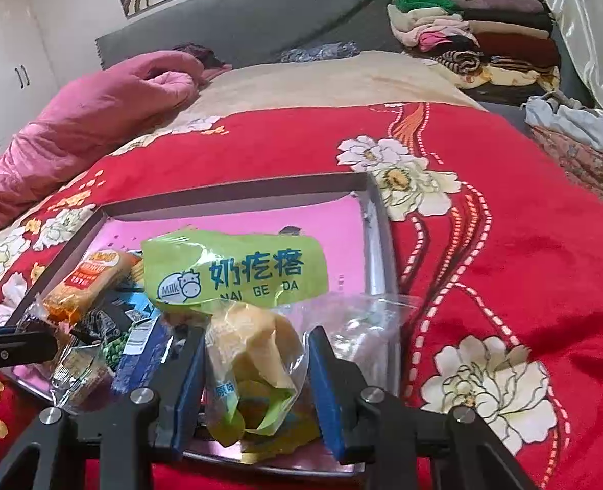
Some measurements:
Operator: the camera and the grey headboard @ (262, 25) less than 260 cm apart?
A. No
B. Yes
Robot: B. Yes
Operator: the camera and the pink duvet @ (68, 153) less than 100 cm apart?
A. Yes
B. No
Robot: A. Yes
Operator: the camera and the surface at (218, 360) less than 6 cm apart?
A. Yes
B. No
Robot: B. No
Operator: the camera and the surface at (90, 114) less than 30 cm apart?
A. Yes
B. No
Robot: B. No
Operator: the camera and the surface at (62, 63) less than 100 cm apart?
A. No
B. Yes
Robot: A. No
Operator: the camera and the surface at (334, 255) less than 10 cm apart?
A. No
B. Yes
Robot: A. No
